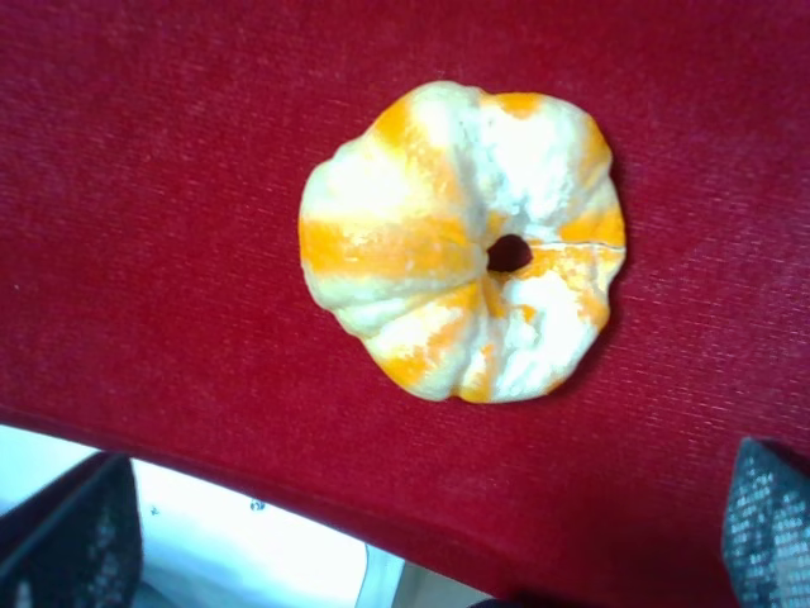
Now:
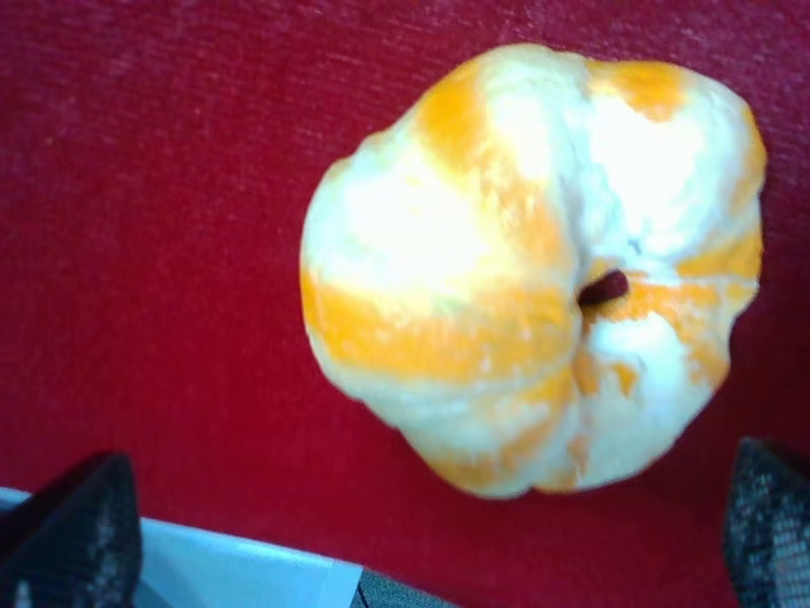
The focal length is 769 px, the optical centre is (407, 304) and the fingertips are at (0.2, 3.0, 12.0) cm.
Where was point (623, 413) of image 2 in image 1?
[527, 337]
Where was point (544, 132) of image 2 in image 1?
[446, 121]
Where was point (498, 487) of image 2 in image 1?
[431, 378]
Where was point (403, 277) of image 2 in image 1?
[357, 208]
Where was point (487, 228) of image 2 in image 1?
[410, 178]
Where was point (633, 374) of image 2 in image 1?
[534, 310]
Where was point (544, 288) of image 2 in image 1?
[448, 216]
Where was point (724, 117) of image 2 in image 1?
[568, 119]
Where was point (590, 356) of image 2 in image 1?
[503, 298]
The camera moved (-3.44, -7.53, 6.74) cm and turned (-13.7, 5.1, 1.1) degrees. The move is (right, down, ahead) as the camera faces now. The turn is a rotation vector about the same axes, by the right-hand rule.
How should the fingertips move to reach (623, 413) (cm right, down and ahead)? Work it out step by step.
Match in image 1: (527, 337)
Lens distortion: small
With the camera's turn undone = (527, 337) rotated by (13.7, -5.1, -1.1) degrees = (458, 150)
Disparity in y = 150 - 413 = -263 px
Pixels from centre = 150 - 304 = -154 px
Depth = (focal length * move down - pixels from centre * move ahead) / disparity = (769 * (-7.53) - (-154) * 6.74) / (-263) = (-5790.57 - (-1037.96)) / (-263) = -4752.61 / (-263) = 18.1 cm
Right of the camera = (x - centre x) * depth / focal length = (623 - 407) * 18.1 / 769 = 5.1 cm
Down from the camera = (y - centre y) * depth / focal length = (413 - 304) * 18.1 / 769 = 2.6 cm
From the fingertips = (right, down, depth) - fingertips = (5.1, 2.6, 18.1) - (0.2, 3.0, 12.0) = (4.9, -0.4, 6.1) cm
Would the fingertips close on that exact spot? no
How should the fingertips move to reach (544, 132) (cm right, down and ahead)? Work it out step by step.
Match in image 1: (446, 121)
Lens distortion: small
With the camera's turn undone = (446, 121) rotated by (13.7, -5.1, -1.1) degrees = (372, -89)
Disparity in y = -89 - 132 = -221 px
Pixels from centre = -89 - 304 = -393 px
Depth = (focal length * move down - pixels from centre * move ahead) / disparity = (769 * (-7.53) - (-393) * 6.74) / (-221) = (-5790.57 - (-2648.82)) / (-221) = -3141.75 / (-221) = 14.2 cm
Right of the camera = (x - centre x) * depth / focal length = (544 - 407) * 14.2 / 769 = 2.5 cm
Down from the camera = (y - centre y) * depth / focal length = (132 - 304) * 14.2 / 769 = -3.2 cm
From the fingertips = (right, down, depth) - fingertips = (2.5, -3.2, 14.2) - (0.2, 3.0, 12.0) = (2.3, -6.2, 2.2) cm
Would the fingertips close on that exact spot? no
